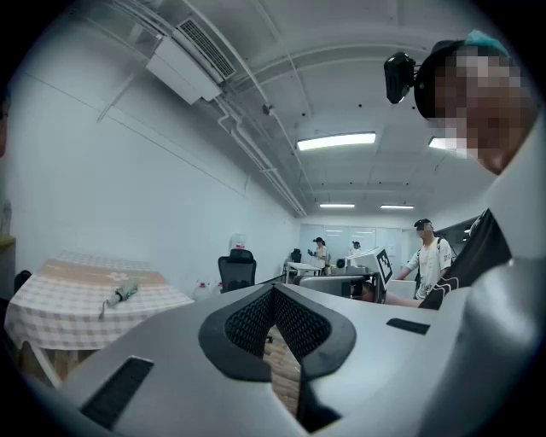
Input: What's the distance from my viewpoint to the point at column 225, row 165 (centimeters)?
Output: about 222 cm
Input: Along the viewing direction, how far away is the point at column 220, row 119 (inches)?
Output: about 58 in
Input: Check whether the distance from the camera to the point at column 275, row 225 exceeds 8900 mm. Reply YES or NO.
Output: NO
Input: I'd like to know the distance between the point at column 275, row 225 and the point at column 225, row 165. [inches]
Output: about 96 in
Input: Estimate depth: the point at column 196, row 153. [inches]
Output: about 66 in
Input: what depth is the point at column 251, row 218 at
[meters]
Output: about 2.96 m
